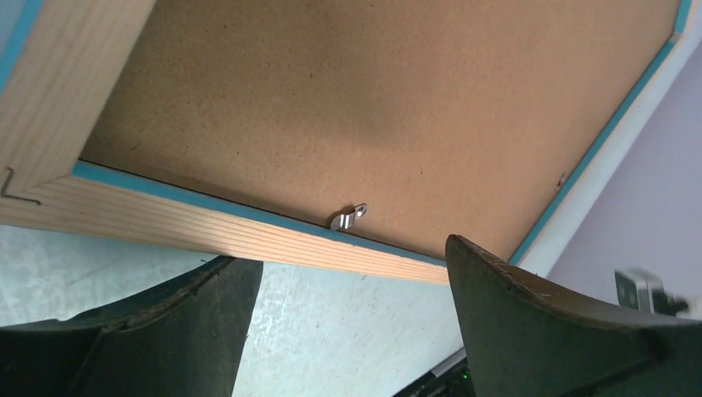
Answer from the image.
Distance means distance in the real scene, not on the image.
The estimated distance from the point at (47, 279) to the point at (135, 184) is 1.8 in.
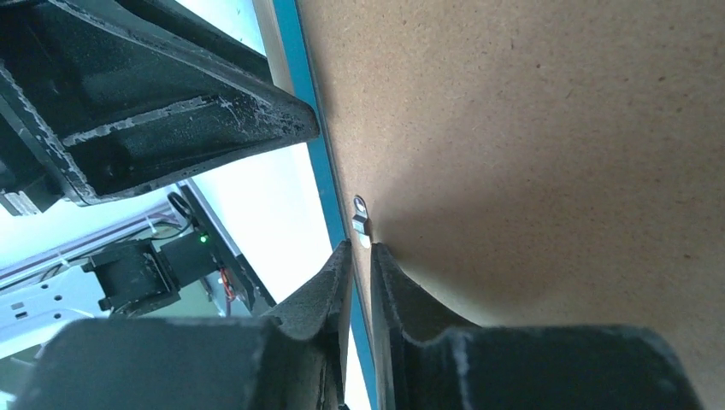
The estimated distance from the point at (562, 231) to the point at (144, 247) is 19.2 in.
